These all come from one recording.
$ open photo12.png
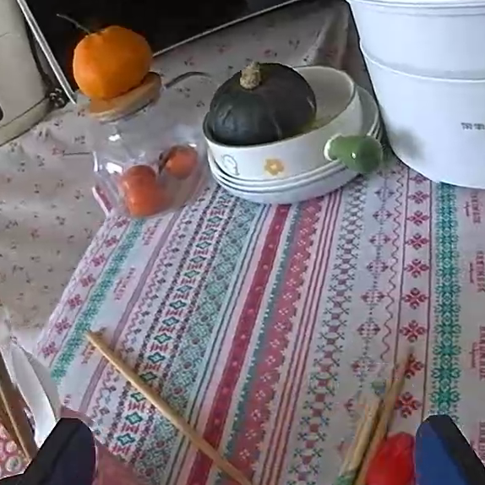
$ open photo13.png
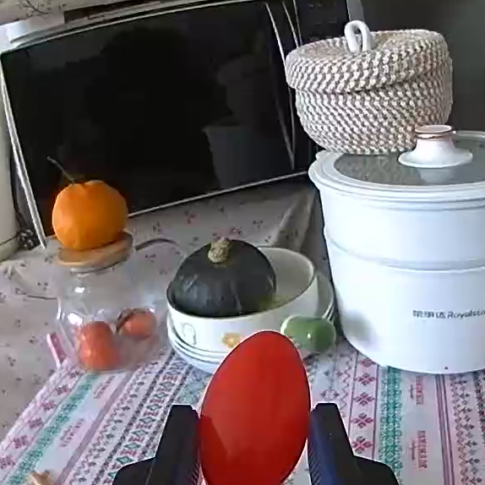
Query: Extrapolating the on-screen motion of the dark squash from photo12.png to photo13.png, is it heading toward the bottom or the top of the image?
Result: The bottom
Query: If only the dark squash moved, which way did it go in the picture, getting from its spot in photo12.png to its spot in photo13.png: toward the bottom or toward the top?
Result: Toward the bottom
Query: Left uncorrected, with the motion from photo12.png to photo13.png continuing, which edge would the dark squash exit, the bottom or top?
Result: Bottom
